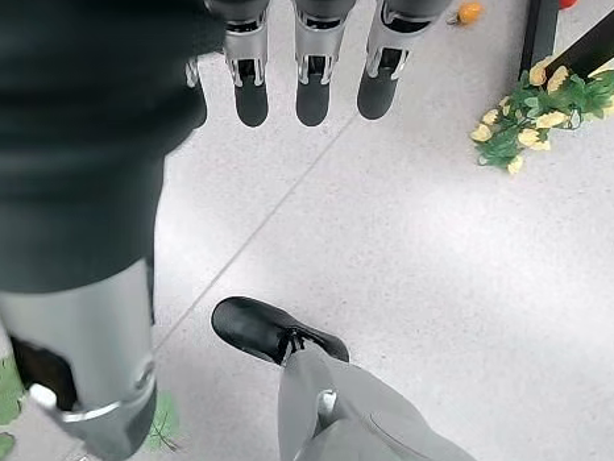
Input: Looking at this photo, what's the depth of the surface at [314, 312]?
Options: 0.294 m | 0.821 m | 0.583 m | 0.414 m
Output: 0.583 m
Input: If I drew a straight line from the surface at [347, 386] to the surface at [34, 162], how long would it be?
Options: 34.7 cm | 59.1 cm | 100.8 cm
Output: 34.7 cm
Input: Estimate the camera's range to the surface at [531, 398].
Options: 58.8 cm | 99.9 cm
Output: 58.8 cm
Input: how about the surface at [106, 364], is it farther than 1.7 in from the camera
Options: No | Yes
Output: Yes
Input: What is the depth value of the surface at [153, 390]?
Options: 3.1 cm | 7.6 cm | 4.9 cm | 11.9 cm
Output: 11.9 cm
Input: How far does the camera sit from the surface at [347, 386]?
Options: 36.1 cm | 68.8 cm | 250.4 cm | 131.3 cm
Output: 36.1 cm
